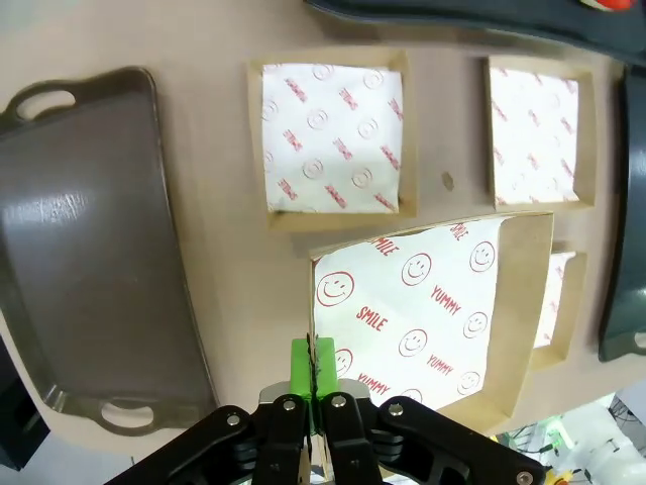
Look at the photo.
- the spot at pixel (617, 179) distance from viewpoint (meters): 0.326
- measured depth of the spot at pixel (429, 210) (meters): 0.333
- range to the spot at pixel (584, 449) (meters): 0.514
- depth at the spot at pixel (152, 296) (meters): 0.348
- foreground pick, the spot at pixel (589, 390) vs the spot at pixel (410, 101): spot at pixel (410, 101)
